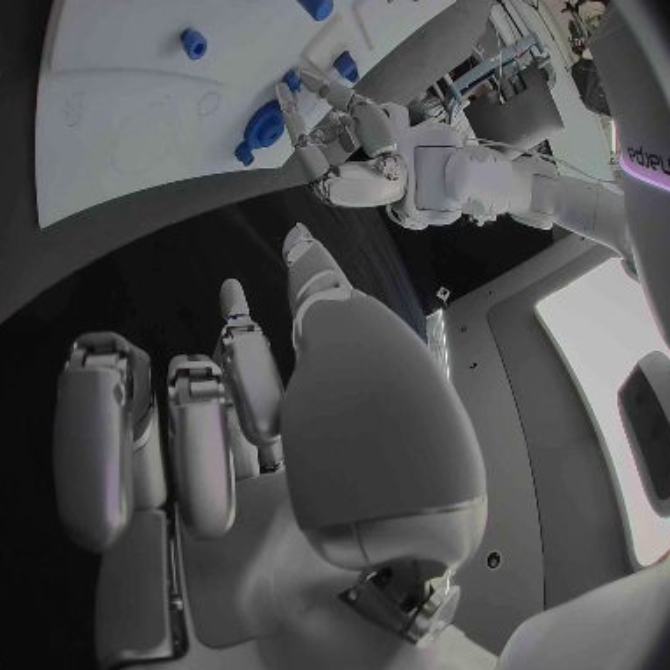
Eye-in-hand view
1. If you stretched a string from point <470, 355> straight to point <479, 267>, how long would it be? No need to be exact.
0.9m
2. Determine whether point <488, 341> is positioned at a distance of less than 5m from the camera. (yes/no)
yes
3. Estimate depth: point <479, 267>. No need to be exact.
2.8m
